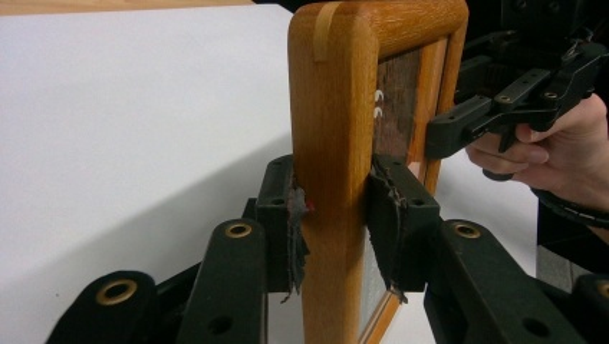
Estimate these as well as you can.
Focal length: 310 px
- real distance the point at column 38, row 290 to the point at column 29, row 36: 23.7 cm
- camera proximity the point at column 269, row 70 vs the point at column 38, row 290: the point at column 38, row 290
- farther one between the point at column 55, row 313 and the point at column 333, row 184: the point at column 55, row 313
